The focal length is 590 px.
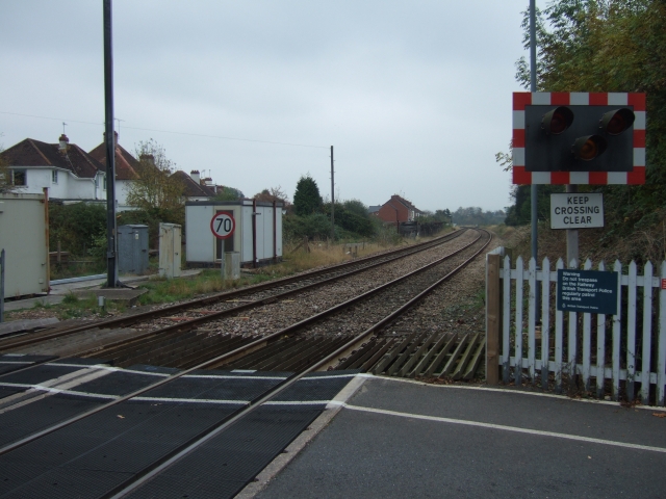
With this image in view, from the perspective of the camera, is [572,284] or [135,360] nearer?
[572,284]

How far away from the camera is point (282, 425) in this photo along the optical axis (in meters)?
4.69

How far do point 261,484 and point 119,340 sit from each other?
18.6 feet

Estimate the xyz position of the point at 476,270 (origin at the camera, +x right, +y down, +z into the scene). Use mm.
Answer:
(5490, 818, 22703)

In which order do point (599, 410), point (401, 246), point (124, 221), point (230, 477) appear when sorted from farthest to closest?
1. point (401, 246)
2. point (124, 221)
3. point (599, 410)
4. point (230, 477)

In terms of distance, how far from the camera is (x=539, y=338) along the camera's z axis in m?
7.03

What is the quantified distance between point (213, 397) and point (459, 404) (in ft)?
7.41

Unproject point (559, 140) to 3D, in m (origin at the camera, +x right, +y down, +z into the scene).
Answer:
(2.25, -1.08, 5.88)

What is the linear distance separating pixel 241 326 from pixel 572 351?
621 cm

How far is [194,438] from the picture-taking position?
14.5 feet

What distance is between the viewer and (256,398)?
215 inches

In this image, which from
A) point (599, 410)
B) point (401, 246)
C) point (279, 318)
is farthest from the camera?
point (401, 246)

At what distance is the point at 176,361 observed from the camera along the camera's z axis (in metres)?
7.32

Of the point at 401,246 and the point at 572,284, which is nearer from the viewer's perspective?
the point at 572,284

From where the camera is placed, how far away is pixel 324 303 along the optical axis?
1367 cm

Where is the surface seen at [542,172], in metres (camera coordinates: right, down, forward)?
(2.09, -0.77, 5.91)

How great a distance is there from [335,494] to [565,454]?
5.61ft

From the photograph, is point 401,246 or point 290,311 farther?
point 401,246

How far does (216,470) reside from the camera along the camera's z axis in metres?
3.86

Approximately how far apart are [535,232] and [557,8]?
31.0 feet

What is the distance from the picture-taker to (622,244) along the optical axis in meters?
8.16

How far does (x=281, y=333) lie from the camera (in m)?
9.38

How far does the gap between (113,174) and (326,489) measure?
485 inches
